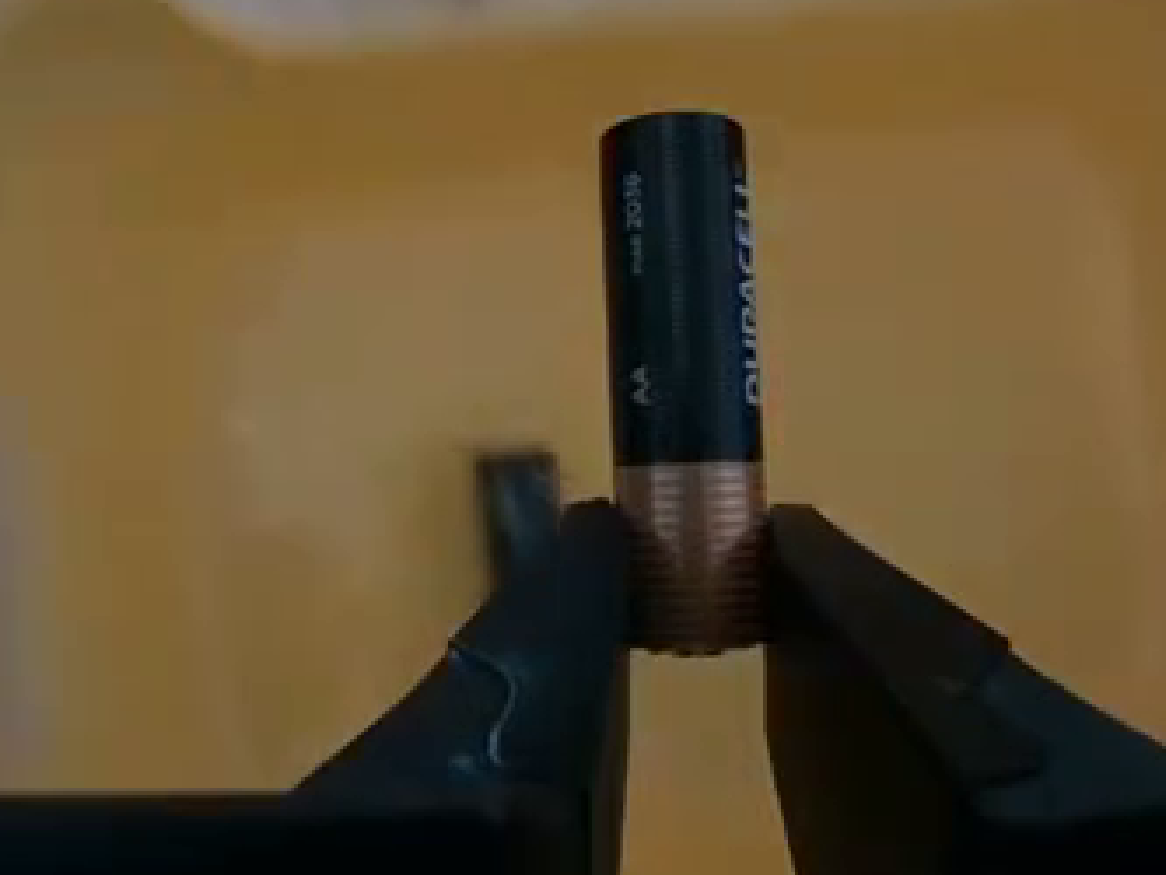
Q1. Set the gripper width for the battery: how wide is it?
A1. 1.3 centimeters, roughly.

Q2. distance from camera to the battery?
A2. 9.7 centimeters or so.

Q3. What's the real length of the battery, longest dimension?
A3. I'd put the battery at 4.5 centimeters.

